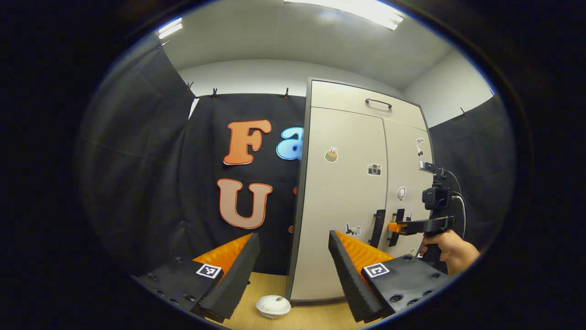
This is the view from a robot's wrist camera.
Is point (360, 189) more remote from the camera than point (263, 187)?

No.

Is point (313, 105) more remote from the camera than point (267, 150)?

No.

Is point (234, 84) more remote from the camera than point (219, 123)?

Yes.

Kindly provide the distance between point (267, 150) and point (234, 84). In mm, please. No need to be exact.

Around 1696 mm.

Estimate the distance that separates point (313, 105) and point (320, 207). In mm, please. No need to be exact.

Around 354 mm.

